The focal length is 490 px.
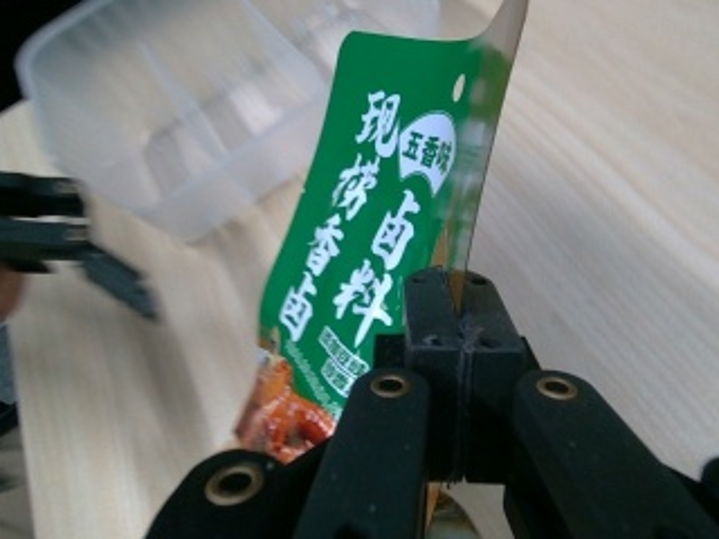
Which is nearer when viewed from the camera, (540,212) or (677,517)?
(677,517)

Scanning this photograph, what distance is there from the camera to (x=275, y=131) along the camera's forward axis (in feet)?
0.921

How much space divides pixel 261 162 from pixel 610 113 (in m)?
0.210

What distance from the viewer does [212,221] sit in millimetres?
315

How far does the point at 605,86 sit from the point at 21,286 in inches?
13.65

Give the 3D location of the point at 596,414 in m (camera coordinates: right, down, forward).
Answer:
(0.031, 0.019, 0.061)

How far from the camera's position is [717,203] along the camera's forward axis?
0.235m

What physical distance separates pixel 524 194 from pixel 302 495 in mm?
245

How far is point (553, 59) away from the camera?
0.312m

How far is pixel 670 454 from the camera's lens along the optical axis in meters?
0.193

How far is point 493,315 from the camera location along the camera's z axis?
8.6 centimetres

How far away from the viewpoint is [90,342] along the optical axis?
319 millimetres

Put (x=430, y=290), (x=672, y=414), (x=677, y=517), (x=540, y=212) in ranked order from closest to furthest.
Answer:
(x=677, y=517)
(x=430, y=290)
(x=672, y=414)
(x=540, y=212)

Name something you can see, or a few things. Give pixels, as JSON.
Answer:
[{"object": "bag", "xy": [369, 259]}]

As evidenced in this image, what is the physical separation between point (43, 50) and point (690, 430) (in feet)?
1.354

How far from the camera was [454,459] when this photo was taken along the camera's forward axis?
0.258 ft

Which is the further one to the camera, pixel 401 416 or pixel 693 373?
pixel 693 373

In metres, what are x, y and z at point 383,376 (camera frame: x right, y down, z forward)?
(0.004, 0.016, 0.073)
